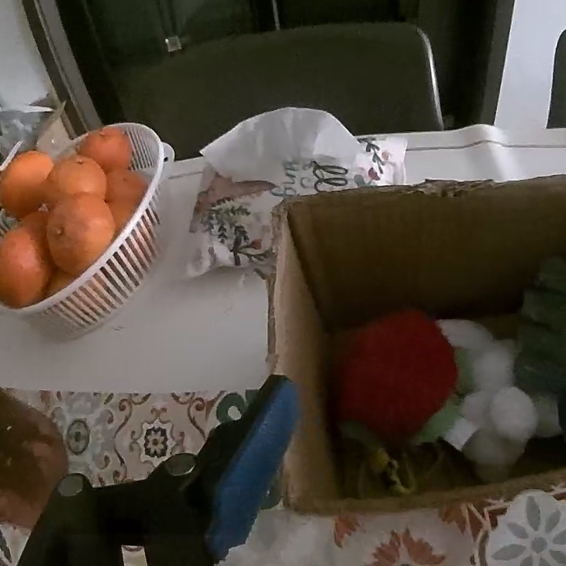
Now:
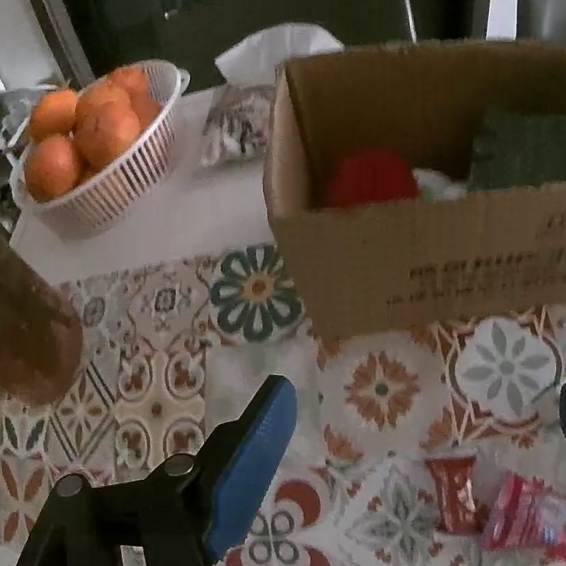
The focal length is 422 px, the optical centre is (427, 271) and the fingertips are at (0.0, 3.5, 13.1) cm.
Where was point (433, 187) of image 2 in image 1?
[470, 348]
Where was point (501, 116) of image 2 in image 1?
[560, 270]
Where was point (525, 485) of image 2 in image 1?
out of view
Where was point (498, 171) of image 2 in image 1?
[554, 345]
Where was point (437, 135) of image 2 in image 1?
[477, 281]
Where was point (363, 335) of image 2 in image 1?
[385, 512]
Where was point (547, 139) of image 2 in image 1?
out of view
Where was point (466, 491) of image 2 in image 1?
out of view
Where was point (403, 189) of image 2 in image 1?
[439, 372]
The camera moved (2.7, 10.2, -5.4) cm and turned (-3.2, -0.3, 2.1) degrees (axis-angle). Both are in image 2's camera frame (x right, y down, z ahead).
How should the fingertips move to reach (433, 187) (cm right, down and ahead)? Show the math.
Match in image 1: (470, 348)
Lens distortion: small
Corrected for the turn = (470, 348) rotated by (3.2, 0.3, -2.1) degrees = (474, 322)
Shift in y = 322 - 187 = 135 px
Pixels from centre = 322 - 271 = 51 px
Depth = (focal length * move down - pixels from centre * move ahead) / shift = (422 * 10.2 - 51 * (-5.4)) / 135 = (4304.4 - (-275.4)) / 135 = 4579.8 / 135 = 33.9 cm
Right of the camera ≈ 0.5 cm
Down from the camera ≈ -6.9 cm
From the fingertips = (right, down, depth) - fingertips = (0.5, -6.9, 33.9) - (0.0, 3.5, 13.1) = (0.5, -10.4, 20.8) cm
Between the fingers? no
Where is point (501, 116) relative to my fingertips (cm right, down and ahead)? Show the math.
Match in image 1: (560, 270)
Lens distortion: too large to triangulate
Depth by eye ≈ 30.6 cm
Right of the camera ≈ 5.7 cm
Down from the camera ≈ -12.0 cm
From the fingertips = (right, down, depth) - fingertips = (5.7, -12.0, 30.6) - (0.0, 3.5, 13.1) = (5.7, -15.5, 17.5) cm
Between the fingers? no
